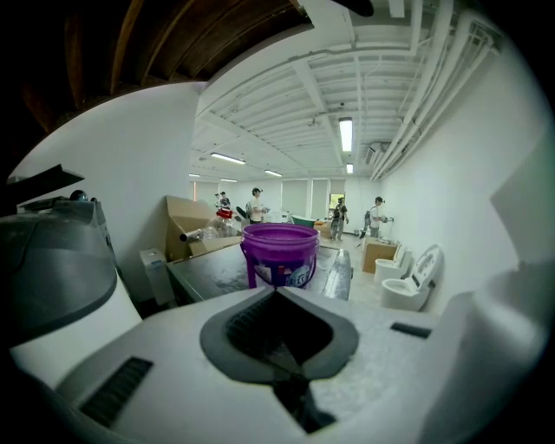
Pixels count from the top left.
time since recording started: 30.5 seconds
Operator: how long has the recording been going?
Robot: 30.5 seconds
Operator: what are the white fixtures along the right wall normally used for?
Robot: going to the bathroom
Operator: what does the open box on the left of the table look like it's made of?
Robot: it looks like it's made of brown cardboard.
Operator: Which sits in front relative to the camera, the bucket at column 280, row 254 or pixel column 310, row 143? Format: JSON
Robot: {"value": "bucket at column 280, row 254"}
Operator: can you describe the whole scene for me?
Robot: it's a fisheye view of a big white room with exposed pipes and beams on the ceiling, with part of a gripper up close. a purple bucket sits on a table in front, next to an open cardboard box and some clutter. a few people are standing further back, and there are two white toilets by the right wall.
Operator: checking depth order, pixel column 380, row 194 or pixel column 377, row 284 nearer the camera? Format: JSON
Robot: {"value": "pixel column 377, row 284"}
